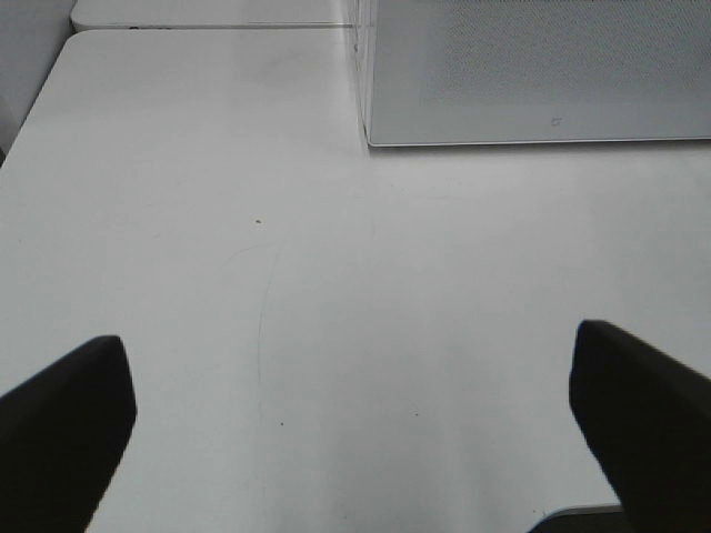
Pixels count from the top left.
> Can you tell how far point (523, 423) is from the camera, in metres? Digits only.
0.373
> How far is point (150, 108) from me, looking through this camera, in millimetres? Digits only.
600
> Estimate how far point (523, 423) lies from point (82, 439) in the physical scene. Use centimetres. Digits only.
32.9
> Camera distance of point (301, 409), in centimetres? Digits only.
37.7
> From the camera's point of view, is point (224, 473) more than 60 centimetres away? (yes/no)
no
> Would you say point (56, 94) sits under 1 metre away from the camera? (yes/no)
yes
